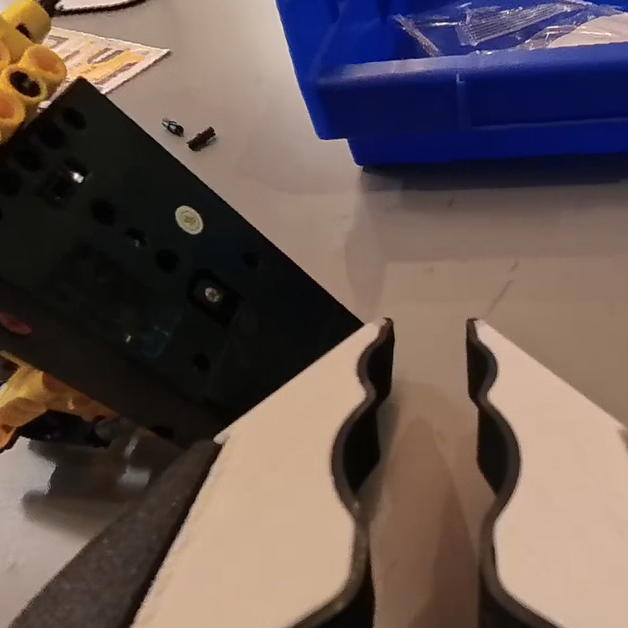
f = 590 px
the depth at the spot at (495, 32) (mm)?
It's 305 mm away.
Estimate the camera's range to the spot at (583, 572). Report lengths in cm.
6.5 cm.
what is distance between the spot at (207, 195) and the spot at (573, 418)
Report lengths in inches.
They're about 4.4 in apart.
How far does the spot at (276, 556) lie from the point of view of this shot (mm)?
75 mm, roughly.
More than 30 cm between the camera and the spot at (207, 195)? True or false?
false
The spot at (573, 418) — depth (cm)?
Roughly 9.2 cm.
